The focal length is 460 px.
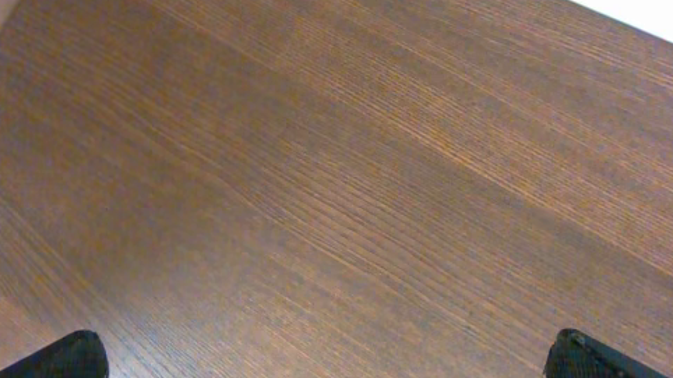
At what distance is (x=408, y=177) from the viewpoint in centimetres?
34.1

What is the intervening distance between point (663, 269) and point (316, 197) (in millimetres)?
246

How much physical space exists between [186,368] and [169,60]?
0.253 m

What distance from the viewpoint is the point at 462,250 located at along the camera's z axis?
0.328 meters

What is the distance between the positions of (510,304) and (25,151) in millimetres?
420

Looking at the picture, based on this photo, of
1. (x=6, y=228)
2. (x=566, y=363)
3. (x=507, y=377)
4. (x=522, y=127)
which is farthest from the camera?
(x=6, y=228)

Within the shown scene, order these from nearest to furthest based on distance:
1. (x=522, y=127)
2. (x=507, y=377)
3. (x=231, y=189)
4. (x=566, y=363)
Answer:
(x=566, y=363) < (x=507, y=377) < (x=522, y=127) < (x=231, y=189)

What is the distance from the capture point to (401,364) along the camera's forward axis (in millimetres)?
323

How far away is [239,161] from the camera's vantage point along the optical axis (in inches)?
14.31

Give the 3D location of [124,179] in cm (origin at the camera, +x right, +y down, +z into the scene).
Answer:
(-17.7, -0.8, 37.7)

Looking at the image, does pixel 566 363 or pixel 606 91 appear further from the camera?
pixel 606 91

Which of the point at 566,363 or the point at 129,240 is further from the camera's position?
the point at 129,240

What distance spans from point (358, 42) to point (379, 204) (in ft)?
0.429

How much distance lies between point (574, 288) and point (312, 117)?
0.227 m

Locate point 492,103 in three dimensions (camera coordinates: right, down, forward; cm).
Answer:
(11.6, -6.3, 33.9)

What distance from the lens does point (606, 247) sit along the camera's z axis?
31.3 centimetres

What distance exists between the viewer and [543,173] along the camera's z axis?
326mm

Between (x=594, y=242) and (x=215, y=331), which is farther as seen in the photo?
(x=215, y=331)

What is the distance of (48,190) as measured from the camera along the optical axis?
0.386 metres

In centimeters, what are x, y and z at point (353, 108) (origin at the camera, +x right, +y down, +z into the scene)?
(1.4, -6.3, 35.5)

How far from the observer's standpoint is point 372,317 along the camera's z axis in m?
0.331

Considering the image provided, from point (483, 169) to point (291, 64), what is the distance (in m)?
0.172

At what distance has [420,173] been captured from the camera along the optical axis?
1.115 feet
